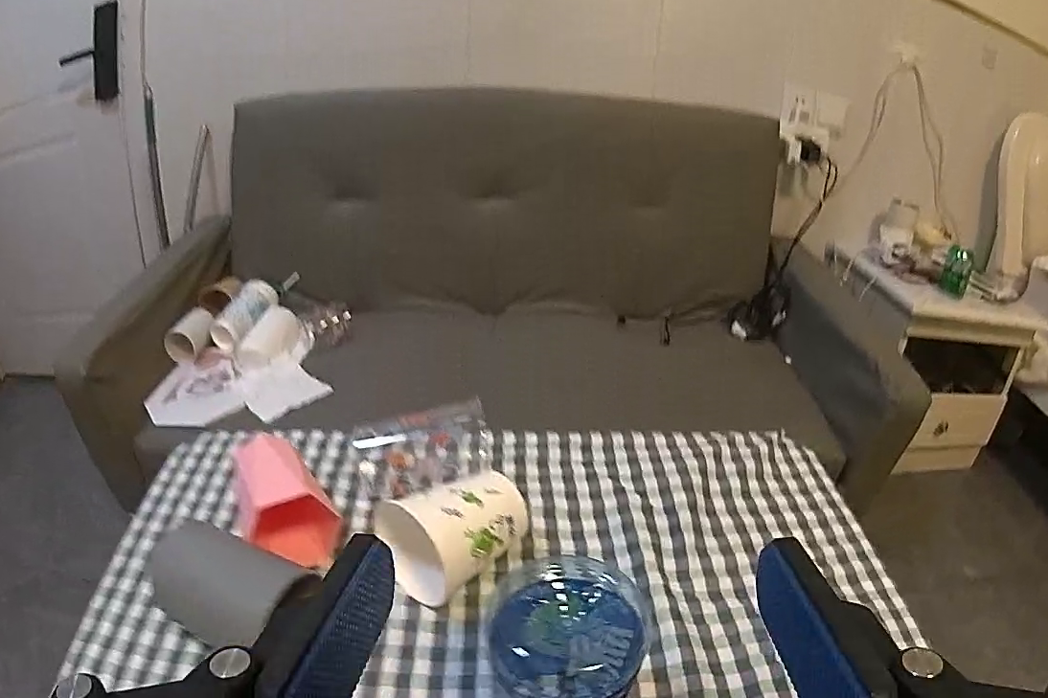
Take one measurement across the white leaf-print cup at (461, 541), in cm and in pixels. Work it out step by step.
Actual size ≈ 6.1 cm
Edges: (435, 486), (477, 575)
Apparent size = √((477 − 435)² + (575 − 486)²) = 98 px
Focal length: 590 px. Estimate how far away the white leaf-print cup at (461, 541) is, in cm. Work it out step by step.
Depth = focal length × actual size ÷ apparent size = 590 × 6.1 ÷ 98 = 36.7 cm
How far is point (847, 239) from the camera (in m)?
1.369
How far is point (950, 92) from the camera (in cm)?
115.5
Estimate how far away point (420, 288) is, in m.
1.174
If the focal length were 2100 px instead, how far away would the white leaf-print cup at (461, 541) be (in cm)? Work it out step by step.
Depth = focal length × actual size ÷ apparent size = 2100 × 6.1 ÷ 98 = 130.7 cm
